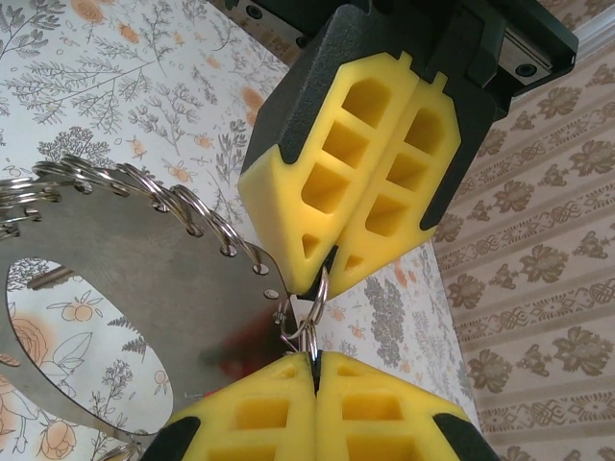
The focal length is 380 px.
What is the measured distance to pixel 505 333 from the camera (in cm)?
61.1

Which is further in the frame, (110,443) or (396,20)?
(110,443)

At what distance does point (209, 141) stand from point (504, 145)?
0.60m

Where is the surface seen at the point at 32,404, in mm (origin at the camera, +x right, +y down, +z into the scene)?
(-153, 96, 204)

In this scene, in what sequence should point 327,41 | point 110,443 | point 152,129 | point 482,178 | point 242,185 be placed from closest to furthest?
point 327,41 → point 242,185 → point 110,443 → point 152,129 → point 482,178

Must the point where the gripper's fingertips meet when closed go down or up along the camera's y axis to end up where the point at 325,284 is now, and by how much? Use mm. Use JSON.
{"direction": "up", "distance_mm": 21}

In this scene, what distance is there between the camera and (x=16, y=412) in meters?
0.20

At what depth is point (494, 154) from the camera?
2.459ft

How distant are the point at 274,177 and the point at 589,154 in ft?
2.38

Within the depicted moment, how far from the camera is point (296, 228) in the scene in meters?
0.09

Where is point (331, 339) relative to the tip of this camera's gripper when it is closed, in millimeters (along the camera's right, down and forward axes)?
(21, 81, 308)

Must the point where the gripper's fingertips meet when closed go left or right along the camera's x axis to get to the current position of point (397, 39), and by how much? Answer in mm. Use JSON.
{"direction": "right", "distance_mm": 20}

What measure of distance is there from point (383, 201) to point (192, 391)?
0.09 meters

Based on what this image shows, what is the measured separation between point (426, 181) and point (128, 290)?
89 millimetres

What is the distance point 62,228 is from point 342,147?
75 millimetres

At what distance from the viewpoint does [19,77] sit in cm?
28.0

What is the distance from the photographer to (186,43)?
1.464 feet

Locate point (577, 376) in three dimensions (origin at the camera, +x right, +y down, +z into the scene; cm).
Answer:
(37.7, 20.6, 52.5)

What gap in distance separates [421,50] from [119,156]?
0.29 m

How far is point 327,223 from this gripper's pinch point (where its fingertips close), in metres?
0.04

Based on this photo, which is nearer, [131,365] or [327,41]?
[327,41]

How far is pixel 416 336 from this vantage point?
532 millimetres

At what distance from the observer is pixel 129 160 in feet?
1.04

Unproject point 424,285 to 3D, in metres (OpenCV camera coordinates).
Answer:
(0.189, 0.092, 0.620)

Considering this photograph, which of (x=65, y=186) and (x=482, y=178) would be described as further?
(x=482, y=178)

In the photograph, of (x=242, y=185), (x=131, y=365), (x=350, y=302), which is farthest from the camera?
(x=350, y=302)

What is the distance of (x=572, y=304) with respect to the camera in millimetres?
560
